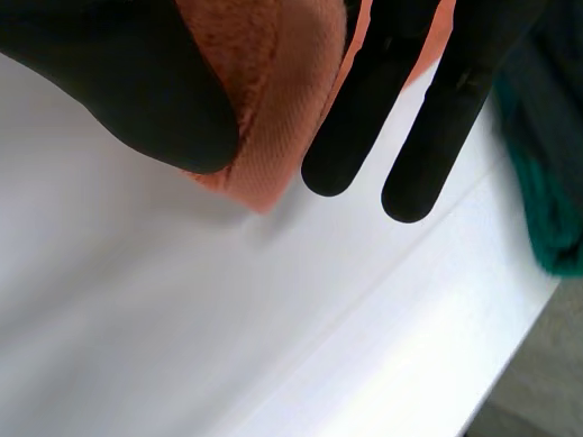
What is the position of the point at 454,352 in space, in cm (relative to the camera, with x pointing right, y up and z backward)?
(10.3, -8.5, -28.7)

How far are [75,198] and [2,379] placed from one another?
6.4 centimetres

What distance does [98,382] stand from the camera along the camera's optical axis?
160 mm

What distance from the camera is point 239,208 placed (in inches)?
7.62

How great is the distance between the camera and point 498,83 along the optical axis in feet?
1.018

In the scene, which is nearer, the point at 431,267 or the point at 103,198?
the point at 103,198

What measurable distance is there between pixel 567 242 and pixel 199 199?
273 mm

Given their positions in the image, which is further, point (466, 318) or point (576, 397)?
point (576, 397)

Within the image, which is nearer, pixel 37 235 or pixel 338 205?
pixel 37 235

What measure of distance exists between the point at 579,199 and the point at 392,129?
11.9 cm

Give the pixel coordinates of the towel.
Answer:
(276, 89)

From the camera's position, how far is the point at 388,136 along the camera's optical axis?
252 mm

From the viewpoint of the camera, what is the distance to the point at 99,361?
16.0cm

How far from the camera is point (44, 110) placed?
0.148m

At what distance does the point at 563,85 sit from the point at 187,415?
0.263 metres

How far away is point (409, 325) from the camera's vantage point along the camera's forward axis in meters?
0.261

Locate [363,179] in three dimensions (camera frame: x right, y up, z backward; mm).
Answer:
(38, 21, -240)

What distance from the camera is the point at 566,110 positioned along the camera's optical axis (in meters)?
0.255
